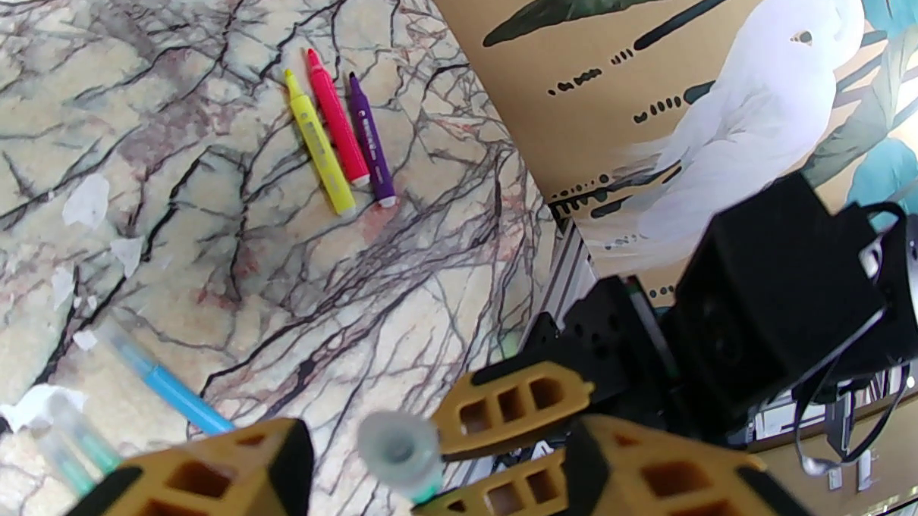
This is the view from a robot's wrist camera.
If the blue pen at column 160, row 380 were turned to face toward the red pen at column 355, row 167, which way would it face in the image, left or right? right
Which direction, left or right, do you sweep the red pen at column 355, row 167 to get it closer to the gripper, as the camera sees it? right
Going left to right through the image, is the purple pen at column 362, row 119 the first of the purple pen at column 362, row 119 and the blue pen at column 160, row 380 you would count? no
A shout from the camera bounces off each object. Which of the blue pen at column 160, row 380 or the red pen at column 355, row 167 sends its echo back slower? the red pen
